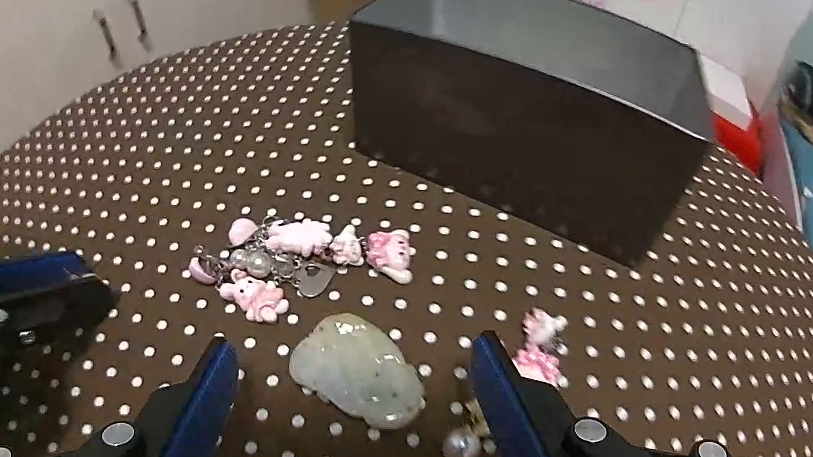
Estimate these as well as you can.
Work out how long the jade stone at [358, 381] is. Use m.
0.042 meters
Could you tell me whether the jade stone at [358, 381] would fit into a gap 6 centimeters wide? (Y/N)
Y
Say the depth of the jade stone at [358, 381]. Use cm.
12.9 centimeters
